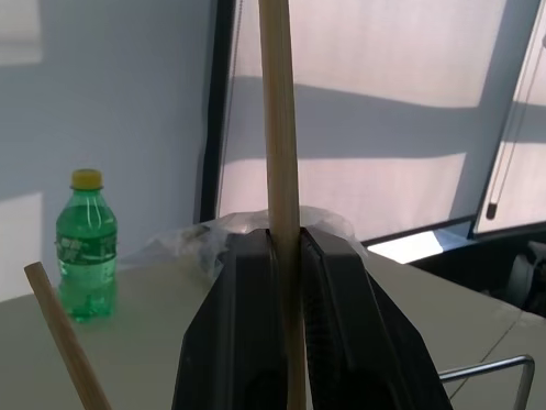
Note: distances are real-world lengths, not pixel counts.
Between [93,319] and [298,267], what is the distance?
42.0cm

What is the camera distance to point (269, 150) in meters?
0.09

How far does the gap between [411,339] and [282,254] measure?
0.112 feet

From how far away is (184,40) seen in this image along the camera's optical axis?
2.603 feet

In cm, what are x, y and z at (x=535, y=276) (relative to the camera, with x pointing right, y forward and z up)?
(69.8, 120.2, -19.2)

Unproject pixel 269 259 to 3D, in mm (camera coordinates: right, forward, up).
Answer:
(-1, 77, -10)

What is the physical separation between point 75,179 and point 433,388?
43.3cm

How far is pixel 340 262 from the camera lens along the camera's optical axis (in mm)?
78

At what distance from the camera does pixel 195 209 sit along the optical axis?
93.4 cm

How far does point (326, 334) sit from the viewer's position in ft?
0.22

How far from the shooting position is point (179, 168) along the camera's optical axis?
2.849 ft

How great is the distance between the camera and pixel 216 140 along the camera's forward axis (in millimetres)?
888

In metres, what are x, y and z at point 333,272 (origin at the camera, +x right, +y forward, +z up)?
(0.010, 0.075, -0.012)

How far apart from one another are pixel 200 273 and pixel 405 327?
19.00 inches

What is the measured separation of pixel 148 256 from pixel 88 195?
0.19 meters

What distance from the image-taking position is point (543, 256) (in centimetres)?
118.2

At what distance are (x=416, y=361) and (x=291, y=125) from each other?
0.05m

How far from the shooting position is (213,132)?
88.5cm
